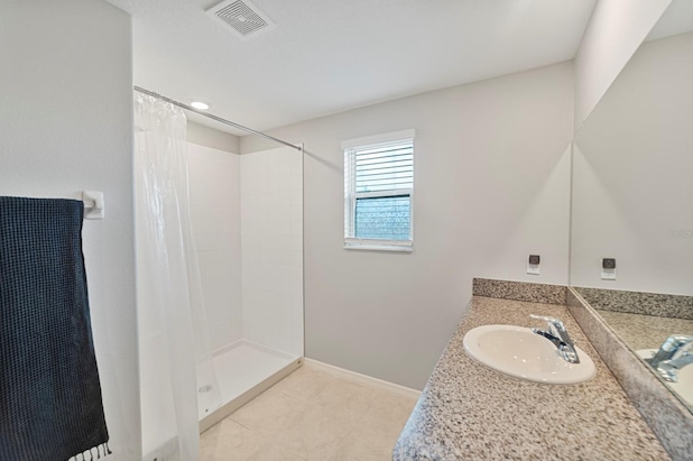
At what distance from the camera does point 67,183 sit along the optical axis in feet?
3.82

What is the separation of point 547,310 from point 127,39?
8.60 ft

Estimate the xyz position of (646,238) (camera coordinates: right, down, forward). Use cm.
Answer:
(97, 3, 88)

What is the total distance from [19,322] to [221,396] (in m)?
1.45

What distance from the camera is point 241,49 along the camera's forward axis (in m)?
1.60

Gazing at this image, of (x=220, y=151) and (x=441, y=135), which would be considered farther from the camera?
(x=220, y=151)

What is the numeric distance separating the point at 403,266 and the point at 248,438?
1.57m

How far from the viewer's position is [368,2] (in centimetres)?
126

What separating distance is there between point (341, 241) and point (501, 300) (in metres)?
1.32

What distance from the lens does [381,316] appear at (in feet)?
7.51

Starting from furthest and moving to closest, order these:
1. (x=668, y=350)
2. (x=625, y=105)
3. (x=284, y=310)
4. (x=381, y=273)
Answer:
1. (x=284, y=310)
2. (x=381, y=273)
3. (x=625, y=105)
4. (x=668, y=350)

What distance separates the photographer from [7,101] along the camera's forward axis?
40.4 inches

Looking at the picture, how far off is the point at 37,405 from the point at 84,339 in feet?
0.73

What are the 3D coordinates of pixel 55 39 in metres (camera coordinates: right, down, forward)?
(-1.16, -0.76, 1.13)

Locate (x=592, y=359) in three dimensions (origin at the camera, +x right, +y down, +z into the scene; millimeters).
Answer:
(897, 469, 982)

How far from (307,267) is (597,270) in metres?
2.11

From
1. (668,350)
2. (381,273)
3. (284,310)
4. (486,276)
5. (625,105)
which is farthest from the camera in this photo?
(284,310)

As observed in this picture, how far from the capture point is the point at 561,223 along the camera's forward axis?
1.68 m

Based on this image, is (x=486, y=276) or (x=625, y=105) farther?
(x=486, y=276)

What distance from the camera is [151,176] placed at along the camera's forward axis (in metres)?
1.56

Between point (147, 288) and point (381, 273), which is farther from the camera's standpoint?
point (381, 273)

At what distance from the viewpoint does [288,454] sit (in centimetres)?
165

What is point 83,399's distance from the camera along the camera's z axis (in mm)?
1067
